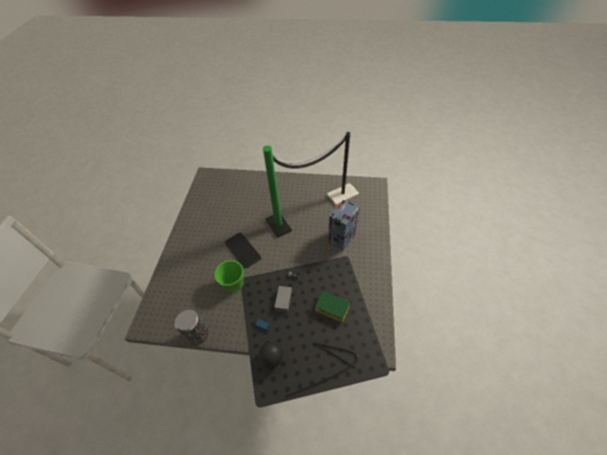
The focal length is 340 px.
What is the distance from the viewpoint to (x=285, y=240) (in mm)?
1258

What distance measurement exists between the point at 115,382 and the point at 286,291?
139.0 centimetres

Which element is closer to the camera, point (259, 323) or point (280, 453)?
point (259, 323)

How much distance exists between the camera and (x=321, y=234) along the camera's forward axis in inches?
49.94

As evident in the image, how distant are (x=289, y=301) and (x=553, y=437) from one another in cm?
156.4

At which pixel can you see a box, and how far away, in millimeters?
(342, 225), 1107 millimeters

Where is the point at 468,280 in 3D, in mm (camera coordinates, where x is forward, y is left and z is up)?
(2161, -1045, -334)

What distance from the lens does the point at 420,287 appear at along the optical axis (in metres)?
2.140

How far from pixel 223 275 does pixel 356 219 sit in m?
0.488

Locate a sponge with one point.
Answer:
(332, 306)

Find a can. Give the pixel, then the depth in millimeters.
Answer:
(192, 327), 943 millimeters

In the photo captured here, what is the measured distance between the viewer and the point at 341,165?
9.293 ft

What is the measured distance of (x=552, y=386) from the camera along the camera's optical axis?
5.830 feet

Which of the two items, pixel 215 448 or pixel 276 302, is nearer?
pixel 276 302

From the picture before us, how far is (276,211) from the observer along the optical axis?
1212 millimetres

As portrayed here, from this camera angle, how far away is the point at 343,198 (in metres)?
1.353

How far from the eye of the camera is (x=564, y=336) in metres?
1.930

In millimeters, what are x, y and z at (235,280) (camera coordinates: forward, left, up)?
(1159, 231, -179)

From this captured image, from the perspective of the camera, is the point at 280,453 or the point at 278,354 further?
the point at 280,453

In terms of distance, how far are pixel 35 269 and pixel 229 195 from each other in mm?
1065
